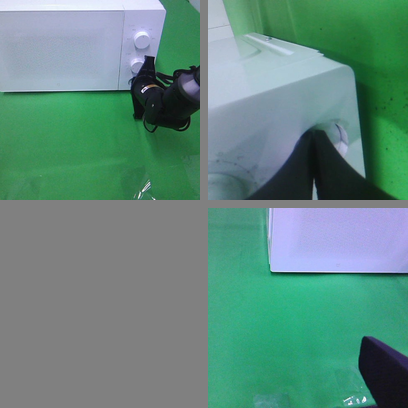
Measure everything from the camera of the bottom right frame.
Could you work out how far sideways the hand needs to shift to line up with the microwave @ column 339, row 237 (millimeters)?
135 mm right
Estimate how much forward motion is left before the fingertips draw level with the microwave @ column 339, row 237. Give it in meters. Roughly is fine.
0.37 m
